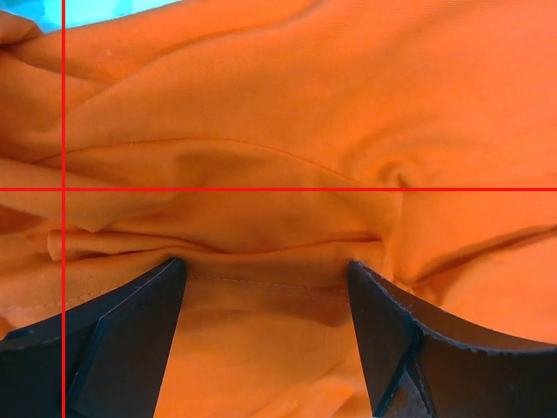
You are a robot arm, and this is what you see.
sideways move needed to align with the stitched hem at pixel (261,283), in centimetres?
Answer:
0.2 cm to the left
